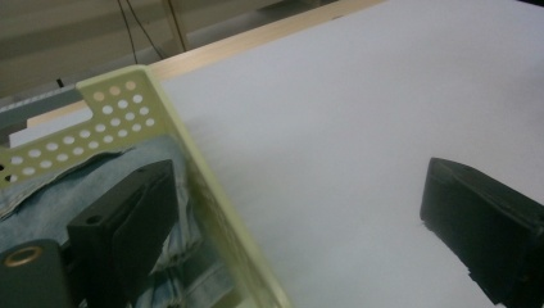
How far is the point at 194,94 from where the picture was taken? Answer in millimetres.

370 millimetres.

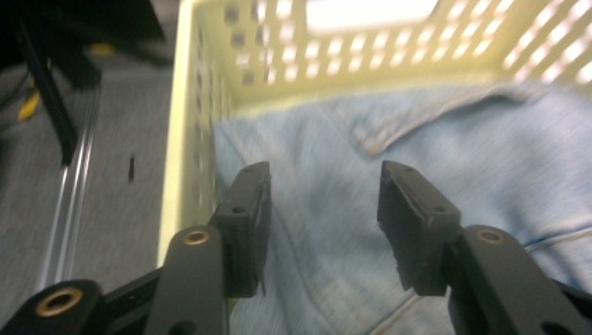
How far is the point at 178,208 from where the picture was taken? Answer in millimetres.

103 millimetres.

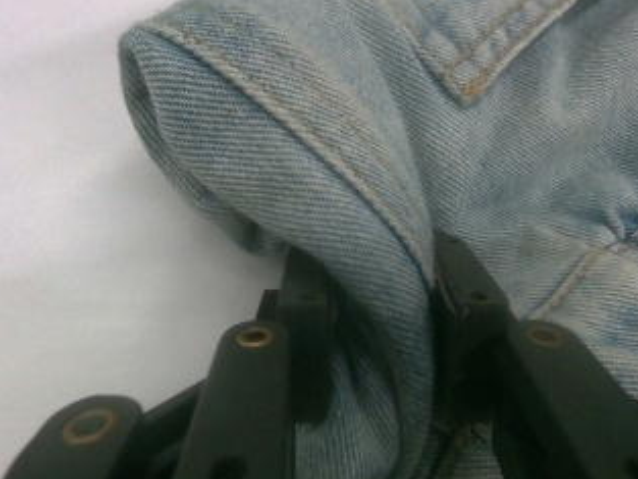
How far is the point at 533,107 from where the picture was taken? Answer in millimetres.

151 millimetres.

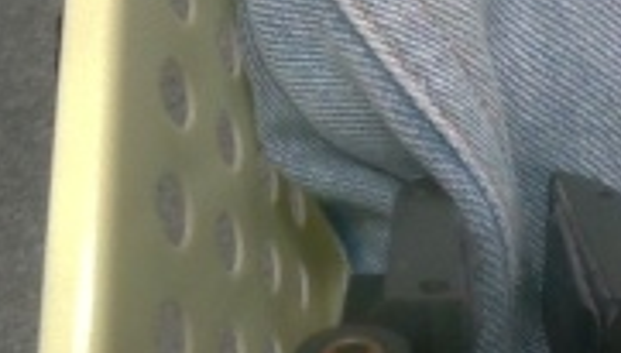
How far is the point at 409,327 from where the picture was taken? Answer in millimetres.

73 millimetres.

